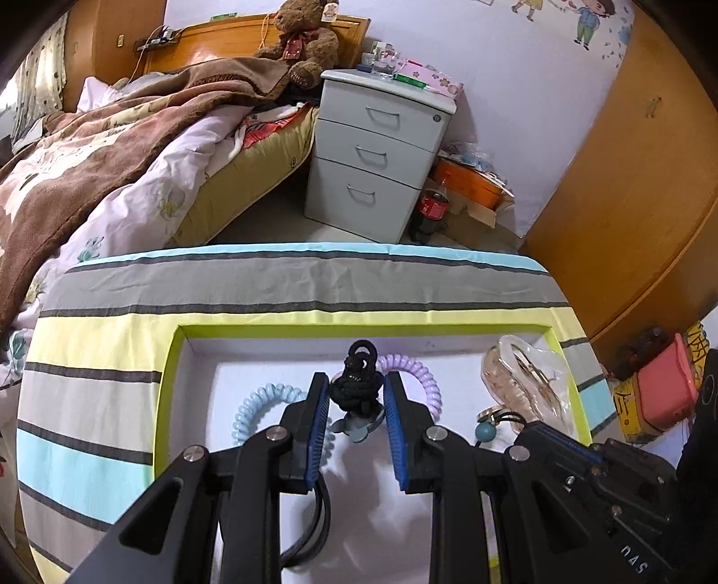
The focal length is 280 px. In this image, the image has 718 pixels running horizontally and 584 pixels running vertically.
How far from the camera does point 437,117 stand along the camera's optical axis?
23.98 inches

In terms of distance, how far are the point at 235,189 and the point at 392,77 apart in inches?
26.11

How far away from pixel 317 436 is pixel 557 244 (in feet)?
3.903

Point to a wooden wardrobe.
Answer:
(628,180)

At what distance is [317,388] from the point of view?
0.316 ft

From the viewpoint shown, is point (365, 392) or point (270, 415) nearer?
point (365, 392)

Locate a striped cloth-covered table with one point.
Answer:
(90, 360)

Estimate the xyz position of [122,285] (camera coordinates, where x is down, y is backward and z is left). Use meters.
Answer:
(-0.019, -0.163, 0.187)

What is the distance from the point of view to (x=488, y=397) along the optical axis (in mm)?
178

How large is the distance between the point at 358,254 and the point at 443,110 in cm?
66.0

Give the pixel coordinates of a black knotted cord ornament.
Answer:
[357,387]

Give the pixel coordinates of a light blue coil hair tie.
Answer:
(254,409)

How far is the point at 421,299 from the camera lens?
0.220 meters

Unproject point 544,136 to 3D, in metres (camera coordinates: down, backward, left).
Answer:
(-0.762, -0.826, -0.839)

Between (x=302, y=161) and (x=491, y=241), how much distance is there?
0.968m

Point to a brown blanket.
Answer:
(112, 148)

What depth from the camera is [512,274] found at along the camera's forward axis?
276 mm

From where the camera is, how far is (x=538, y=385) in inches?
6.05

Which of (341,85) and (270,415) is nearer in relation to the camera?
(270,415)

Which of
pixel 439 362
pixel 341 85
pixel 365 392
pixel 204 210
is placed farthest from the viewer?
pixel 341 85

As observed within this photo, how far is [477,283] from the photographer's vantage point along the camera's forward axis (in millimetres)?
249

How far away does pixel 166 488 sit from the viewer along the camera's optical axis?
0.046 metres

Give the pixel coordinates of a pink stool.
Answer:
(664, 395)
